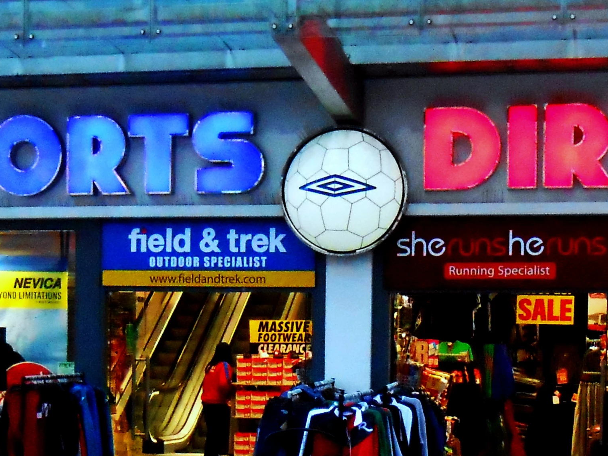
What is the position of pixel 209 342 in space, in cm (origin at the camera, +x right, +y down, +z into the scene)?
(-121, 147, 1603)

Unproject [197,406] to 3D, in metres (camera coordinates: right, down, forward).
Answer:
(-1.36, 2.28, 15.92)

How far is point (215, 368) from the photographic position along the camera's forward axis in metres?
14.0

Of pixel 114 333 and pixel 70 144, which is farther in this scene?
pixel 114 333

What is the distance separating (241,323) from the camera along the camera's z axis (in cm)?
1604

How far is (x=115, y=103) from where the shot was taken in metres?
11.2

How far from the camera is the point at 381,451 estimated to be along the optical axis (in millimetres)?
9073

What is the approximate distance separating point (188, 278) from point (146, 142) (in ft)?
4.13

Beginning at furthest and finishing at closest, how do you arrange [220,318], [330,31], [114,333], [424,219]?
[220,318] > [114,333] > [424,219] > [330,31]

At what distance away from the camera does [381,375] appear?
1078 centimetres

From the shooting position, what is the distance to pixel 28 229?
38.1 feet

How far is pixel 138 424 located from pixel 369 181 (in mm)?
5747

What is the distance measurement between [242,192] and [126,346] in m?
3.82

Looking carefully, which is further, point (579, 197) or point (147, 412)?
point (147, 412)

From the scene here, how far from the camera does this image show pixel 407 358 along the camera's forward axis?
13394 millimetres

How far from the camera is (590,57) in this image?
9482mm

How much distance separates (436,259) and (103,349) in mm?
3183

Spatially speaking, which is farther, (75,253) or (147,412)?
(147,412)

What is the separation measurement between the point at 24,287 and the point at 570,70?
537 cm

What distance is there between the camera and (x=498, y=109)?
1042 centimetres

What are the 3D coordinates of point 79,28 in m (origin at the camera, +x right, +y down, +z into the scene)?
(-1.67, -1.49, 9.39)

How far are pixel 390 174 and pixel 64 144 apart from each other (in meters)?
2.99

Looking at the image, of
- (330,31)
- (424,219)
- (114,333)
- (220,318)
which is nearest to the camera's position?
(330,31)
